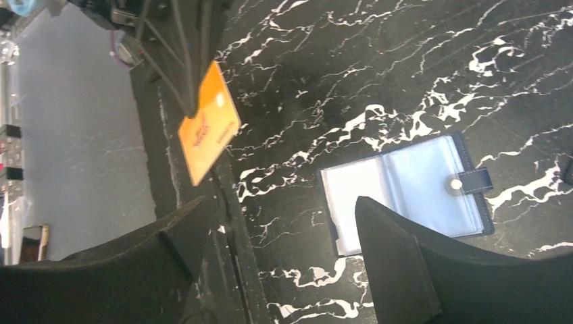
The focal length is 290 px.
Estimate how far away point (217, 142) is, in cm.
20.7
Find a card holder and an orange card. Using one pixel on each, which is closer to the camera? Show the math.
Card holder: pixel (420, 178), depth ≈ 29.2 cm
Orange card: pixel (207, 131), depth ≈ 21.5 cm
Compare the depths: 21.5 < 29.2
Closer: orange card
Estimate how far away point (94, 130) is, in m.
0.564
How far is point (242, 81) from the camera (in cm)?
42.3
